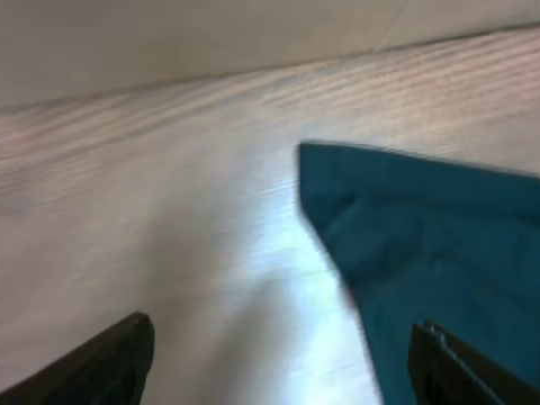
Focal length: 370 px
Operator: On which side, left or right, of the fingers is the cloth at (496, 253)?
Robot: Right
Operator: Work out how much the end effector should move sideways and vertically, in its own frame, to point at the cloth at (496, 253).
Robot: 0.171 m right; 0.092 m down
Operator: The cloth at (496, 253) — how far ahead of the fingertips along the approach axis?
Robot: ~0.173 m
